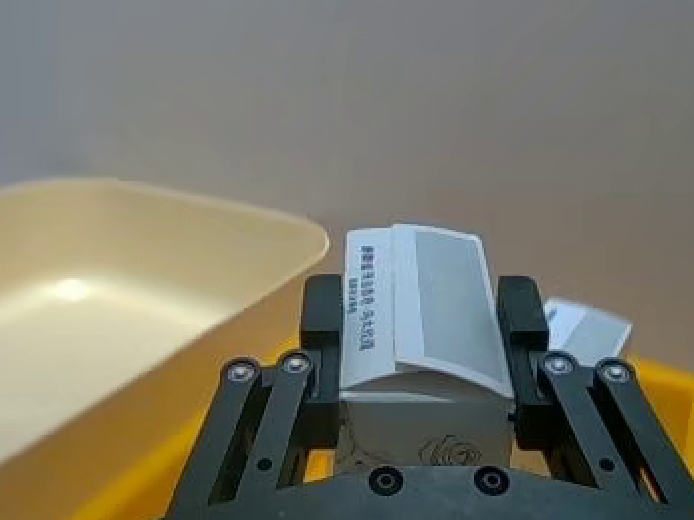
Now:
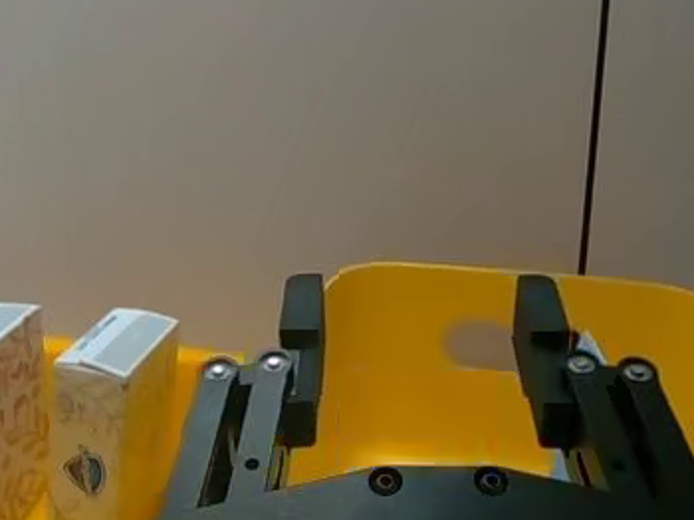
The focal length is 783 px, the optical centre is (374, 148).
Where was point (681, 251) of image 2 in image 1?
out of view
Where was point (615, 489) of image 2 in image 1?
on the gripper
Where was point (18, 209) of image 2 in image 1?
[419, 170]
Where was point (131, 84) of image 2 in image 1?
[561, 33]
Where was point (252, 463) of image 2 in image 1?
on the gripper
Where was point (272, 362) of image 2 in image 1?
on the gripper
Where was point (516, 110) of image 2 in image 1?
out of view
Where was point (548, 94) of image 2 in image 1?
out of view
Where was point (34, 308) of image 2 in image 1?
hidden
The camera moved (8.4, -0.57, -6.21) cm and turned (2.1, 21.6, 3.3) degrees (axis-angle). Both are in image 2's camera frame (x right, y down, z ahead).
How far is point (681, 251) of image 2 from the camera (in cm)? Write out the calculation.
Match in image 1: out of view, so can't triangulate
Depth by eye ≈ 44.9 cm
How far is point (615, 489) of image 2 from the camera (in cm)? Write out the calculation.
Match in image 1: it moves with the camera, so can't triangulate
Depth by eye ≈ 13.0 cm
